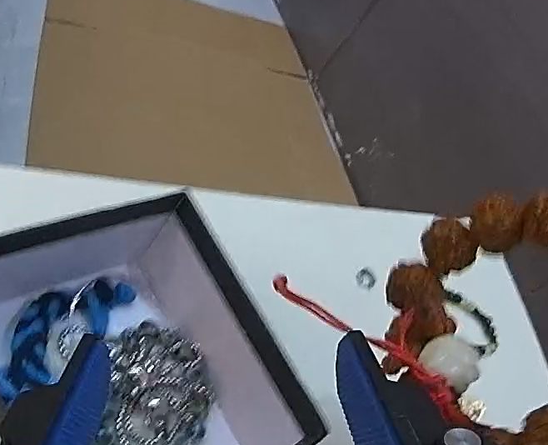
- what is distance of the surface at (x=137, y=425) to the camera
Answer in centimetres. Answer in JSON.
- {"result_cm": 19}
- Based on this photo, what's the distance between the surface at (x=254, y=247) and the surface at (x=101, y=45)? Answer in centimetres. Answer in JSON.
- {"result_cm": 88}
- Depth estimate for the surface at (x=152, y=191), please. Answer in centimetres. Answer in JSON.
- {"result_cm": 28}
- What's nearer the camera in this picture, the surface at (x=254, y=247) or the surface at (x=339, y=174)? Answer in JSON.
- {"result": "surface at (x=254, y=247)"}
- Let me check the distance from the surface at (x=180, y=110) to the surface at (x=317, y=176). Answer in centimetres. Answer in JSON.
- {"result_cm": 33}
